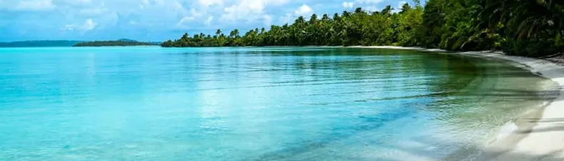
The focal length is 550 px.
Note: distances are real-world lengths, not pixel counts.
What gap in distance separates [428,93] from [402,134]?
23.3 feet

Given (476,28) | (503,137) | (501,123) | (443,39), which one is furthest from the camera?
(443,39)

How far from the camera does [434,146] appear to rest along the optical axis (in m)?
8.13

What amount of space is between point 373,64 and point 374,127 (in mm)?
25535

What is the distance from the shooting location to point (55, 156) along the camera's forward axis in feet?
29.5

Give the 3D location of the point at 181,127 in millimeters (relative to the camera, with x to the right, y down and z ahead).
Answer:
(-2046, 957, 11554)

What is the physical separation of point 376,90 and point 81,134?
9.65 m

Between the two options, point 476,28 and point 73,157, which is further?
point 476,28

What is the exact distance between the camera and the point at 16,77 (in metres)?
31.5

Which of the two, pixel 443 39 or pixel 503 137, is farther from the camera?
pixel 443 39

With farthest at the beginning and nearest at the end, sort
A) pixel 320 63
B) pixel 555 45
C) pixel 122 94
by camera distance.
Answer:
pixel 320 63 > pixel 555 45 > pixel 122 94

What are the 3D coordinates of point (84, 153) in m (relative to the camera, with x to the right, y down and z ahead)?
(-3.17, 1.18, 9.19)

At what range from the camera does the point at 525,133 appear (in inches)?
327

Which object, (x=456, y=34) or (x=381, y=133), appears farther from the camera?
(x=456, y=34)

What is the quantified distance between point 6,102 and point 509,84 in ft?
52.8

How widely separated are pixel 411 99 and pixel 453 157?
7760 millimetres

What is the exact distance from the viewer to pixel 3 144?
10399mm

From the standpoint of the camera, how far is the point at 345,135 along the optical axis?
32.0 feet

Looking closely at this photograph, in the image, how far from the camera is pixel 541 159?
20.5 feet

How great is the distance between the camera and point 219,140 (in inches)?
386

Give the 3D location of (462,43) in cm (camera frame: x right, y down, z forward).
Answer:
(1717, -355, 5150)

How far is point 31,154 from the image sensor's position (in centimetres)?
930

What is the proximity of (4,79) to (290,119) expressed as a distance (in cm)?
2348
